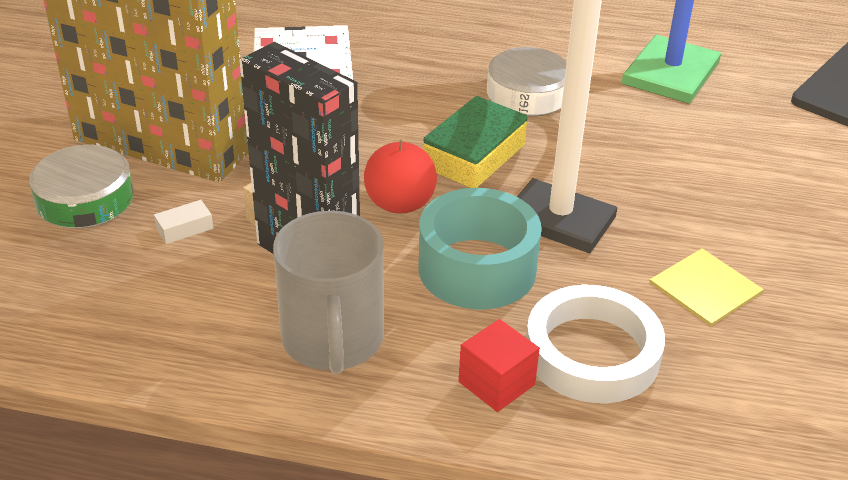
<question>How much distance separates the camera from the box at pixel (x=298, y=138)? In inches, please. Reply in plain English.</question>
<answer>That's 32.7 inches.</answer>
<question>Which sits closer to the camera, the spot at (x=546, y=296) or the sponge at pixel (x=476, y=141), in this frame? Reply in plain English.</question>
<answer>The spot at (x=546, y=296) is closer.</answer>
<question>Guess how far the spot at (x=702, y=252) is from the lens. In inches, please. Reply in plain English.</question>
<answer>37.3 inches, roughly.</answer>
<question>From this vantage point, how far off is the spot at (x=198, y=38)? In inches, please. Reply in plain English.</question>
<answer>36.2 inches.</answer>
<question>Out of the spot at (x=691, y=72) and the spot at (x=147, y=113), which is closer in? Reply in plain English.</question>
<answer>The spot at (x=147, y=113) is closer.</answer>
